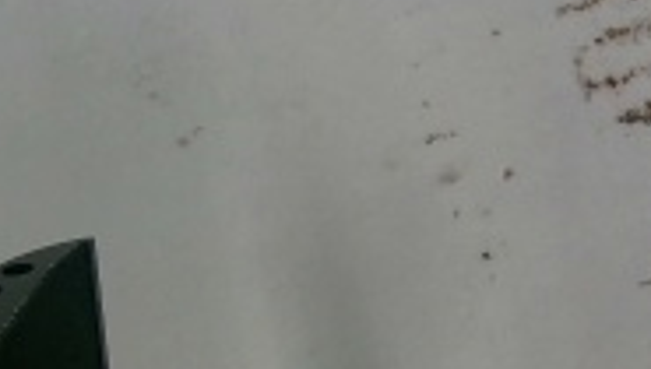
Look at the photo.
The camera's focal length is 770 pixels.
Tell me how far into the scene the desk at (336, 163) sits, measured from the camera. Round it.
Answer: 0.20 m
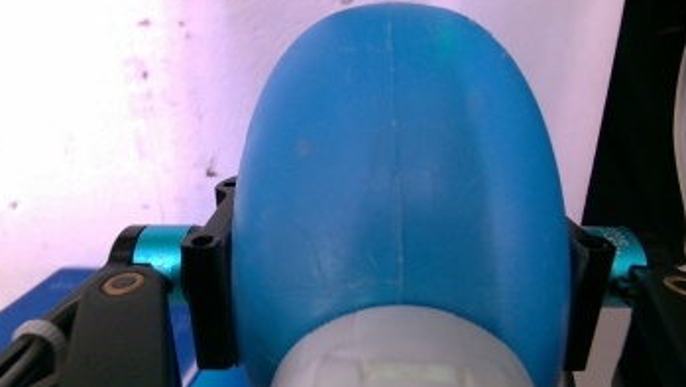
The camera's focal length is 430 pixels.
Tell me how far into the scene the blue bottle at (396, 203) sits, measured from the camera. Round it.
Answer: 0.07 m
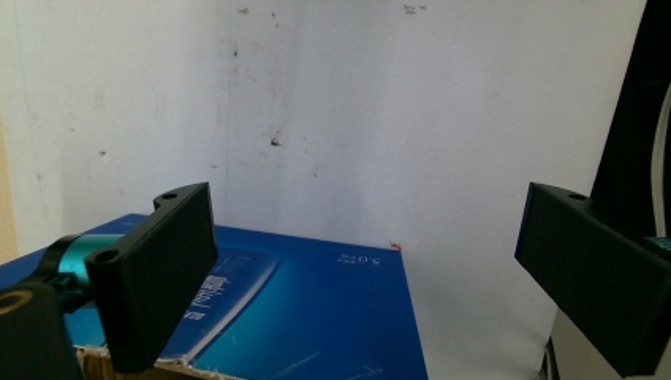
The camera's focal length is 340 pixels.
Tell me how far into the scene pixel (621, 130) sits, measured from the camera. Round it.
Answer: 0.34 m
